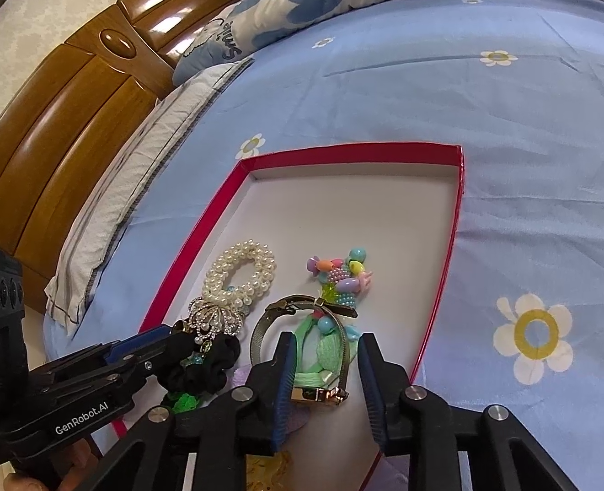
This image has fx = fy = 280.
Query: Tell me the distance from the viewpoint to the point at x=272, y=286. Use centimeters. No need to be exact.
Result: Its depth is about 20 centimeters.
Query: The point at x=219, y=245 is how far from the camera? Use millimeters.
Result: Close to 260 millimeters.
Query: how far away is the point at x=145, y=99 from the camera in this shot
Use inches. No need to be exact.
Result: The camera is 31 inches from the point at x=145, y=99.
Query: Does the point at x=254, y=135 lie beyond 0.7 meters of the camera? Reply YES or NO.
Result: NO.
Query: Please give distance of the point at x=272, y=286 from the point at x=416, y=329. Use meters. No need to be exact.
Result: About 0.11 meters, straight-line.
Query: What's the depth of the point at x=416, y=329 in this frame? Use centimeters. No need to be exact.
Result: The camera is 13 centimeters from the point at x=416, y=329.
